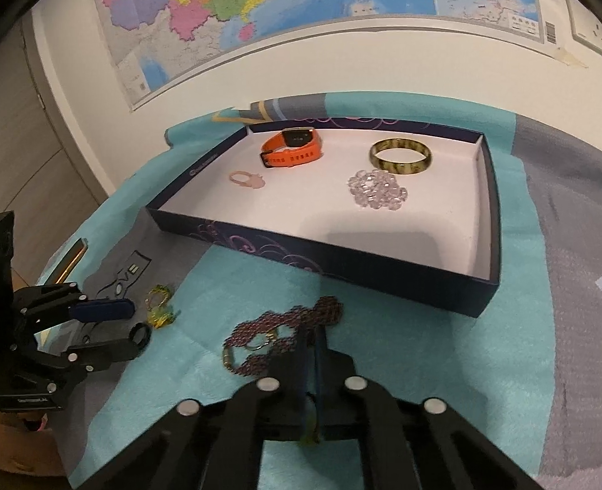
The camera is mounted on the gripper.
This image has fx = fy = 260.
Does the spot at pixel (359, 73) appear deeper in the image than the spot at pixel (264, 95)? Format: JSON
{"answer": false}

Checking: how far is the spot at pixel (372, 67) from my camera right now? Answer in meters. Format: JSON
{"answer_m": 0.267}

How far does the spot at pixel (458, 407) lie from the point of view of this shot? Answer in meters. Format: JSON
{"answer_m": 0.080}

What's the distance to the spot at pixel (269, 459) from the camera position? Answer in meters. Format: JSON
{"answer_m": 0.085}

